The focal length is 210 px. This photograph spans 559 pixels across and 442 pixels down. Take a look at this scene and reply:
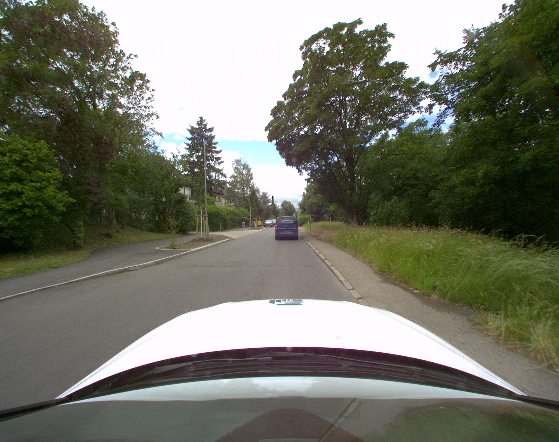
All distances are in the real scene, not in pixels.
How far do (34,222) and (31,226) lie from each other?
0.18 meters

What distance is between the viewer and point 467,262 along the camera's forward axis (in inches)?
165

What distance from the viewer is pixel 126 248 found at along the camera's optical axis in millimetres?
11159

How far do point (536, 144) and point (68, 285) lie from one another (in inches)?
625

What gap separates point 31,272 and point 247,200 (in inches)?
1603

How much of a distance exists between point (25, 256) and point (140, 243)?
5383 mm

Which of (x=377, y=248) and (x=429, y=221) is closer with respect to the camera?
(x=377, y=248)

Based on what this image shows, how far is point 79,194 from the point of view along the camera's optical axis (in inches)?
383

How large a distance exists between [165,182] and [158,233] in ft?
17.3

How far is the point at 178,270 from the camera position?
21.8 feet

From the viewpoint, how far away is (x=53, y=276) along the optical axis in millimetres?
5756

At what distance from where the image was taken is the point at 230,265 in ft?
23.3

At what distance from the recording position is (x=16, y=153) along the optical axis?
719 cm

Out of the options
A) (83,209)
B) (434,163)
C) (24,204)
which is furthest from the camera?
(434,163)

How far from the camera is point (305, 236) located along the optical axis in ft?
61.2

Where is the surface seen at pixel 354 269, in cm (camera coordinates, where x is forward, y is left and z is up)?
(614, -207, -144)

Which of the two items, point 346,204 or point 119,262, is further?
point 346,204

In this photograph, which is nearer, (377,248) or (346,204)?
(377,248)

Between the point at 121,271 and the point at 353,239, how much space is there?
914 centimetres

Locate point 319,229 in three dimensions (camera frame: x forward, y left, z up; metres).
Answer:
(21.03, -3.61, -0.95)

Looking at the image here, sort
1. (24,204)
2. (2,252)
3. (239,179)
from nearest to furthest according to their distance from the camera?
1. (24,204)
2. (2,252)
3. (239,179)

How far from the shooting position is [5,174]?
687cm

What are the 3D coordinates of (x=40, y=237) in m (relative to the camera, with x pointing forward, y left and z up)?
(8.53, 9.92, -0.71)
